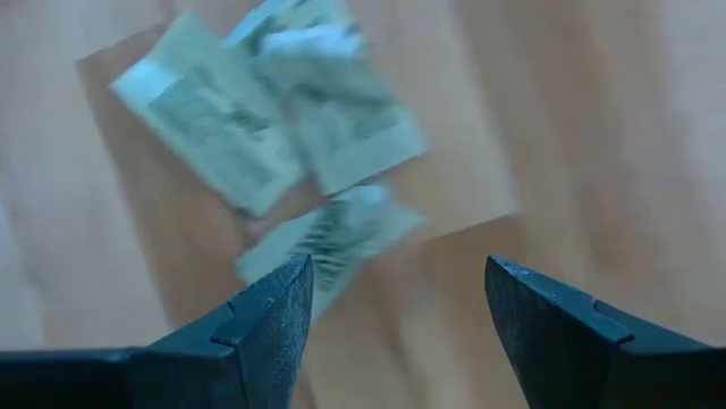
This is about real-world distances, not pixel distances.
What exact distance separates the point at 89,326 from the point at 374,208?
0.407ft

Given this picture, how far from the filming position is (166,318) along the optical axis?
0.140 metres

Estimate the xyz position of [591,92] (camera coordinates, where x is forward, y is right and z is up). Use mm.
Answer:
(116, 70, 36)

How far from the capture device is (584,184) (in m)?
0.118

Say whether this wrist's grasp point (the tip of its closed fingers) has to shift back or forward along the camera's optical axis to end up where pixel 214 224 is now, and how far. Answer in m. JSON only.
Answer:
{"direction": "forward", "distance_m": 0.026}

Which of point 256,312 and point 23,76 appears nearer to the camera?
point 256,312

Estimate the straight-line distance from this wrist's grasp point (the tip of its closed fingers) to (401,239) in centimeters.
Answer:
1.9

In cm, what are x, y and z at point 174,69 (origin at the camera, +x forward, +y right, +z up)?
(12.4, -6.6, 4.6)

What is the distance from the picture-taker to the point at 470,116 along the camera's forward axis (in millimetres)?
121

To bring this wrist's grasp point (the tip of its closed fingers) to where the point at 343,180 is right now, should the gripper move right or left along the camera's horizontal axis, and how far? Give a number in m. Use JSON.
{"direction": "left", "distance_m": 0.019}

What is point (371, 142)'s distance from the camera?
0.401ft

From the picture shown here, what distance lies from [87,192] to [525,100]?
16.3 centimetres

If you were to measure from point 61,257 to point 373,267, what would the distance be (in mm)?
124

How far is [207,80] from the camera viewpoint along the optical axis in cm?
12.8

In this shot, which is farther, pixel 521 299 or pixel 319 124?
pixel 319 124

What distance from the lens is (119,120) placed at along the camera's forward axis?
0.450 feet

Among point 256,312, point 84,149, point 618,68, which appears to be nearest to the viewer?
point 256,312

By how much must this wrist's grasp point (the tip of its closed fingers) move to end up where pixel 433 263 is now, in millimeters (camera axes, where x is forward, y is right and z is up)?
(16, 11, -1)

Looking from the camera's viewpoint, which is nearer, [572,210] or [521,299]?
[521,299]

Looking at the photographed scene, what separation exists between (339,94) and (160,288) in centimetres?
9.9

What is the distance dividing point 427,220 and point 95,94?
5.21 inches

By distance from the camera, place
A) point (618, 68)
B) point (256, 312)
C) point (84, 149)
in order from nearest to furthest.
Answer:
point (256, 312) → point (618, 68) → point (84, 149)

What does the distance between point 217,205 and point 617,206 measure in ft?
0.446

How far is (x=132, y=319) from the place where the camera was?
0.142 meters

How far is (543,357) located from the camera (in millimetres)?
77

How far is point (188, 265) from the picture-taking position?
0.450 ft

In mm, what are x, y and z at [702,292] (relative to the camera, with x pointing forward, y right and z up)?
(115, 105, -27)
